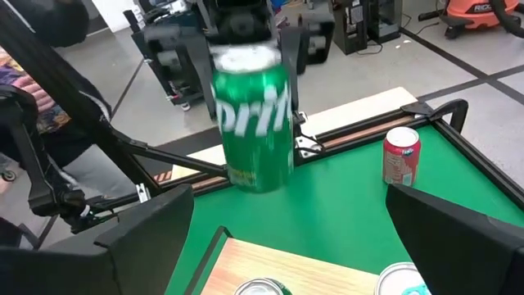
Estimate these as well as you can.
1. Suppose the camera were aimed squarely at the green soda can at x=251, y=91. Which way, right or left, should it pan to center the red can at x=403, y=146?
Right
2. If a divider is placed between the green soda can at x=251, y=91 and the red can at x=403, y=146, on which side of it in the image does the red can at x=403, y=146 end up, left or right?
Right
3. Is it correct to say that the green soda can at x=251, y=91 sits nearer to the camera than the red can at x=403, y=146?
Yes
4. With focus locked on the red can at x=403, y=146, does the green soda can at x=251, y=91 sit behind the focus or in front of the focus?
In front of the focus
